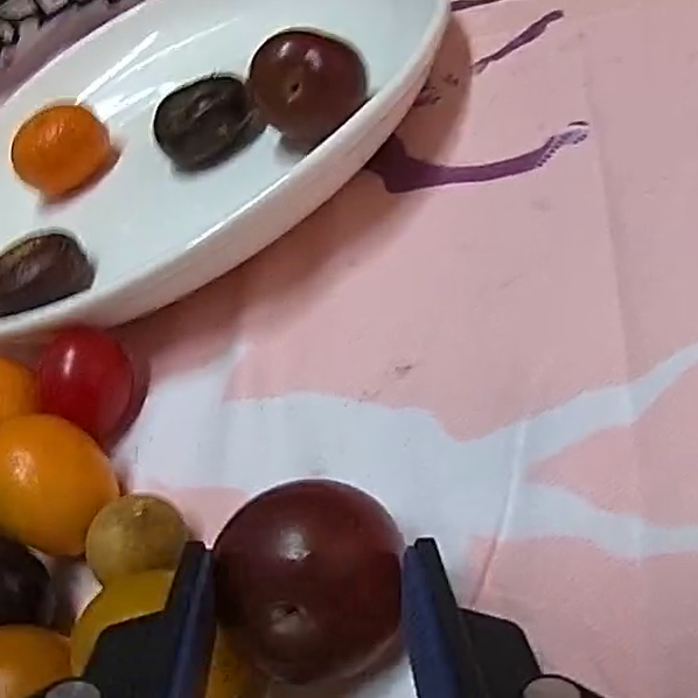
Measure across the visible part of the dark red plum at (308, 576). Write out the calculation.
Real size ≈ 3.6 cm
Edge pixels: (308, 480), (308, 685)
Size in pixels = 685 − 480 = 205 px
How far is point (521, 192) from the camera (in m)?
0.19
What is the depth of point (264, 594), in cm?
11.4
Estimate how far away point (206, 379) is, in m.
0.20
